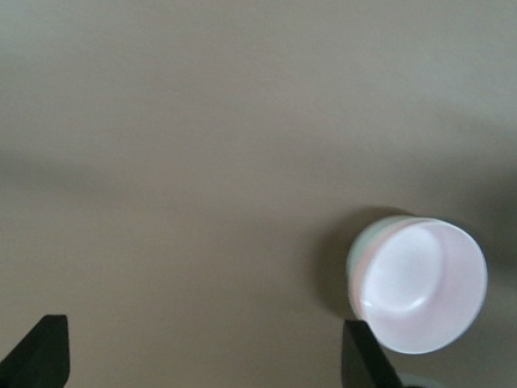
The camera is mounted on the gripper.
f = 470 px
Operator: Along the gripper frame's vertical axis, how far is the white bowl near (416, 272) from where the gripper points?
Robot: 51 mm down
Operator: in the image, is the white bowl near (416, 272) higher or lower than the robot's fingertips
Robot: higher
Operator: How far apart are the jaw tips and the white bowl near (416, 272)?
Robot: 305 mm
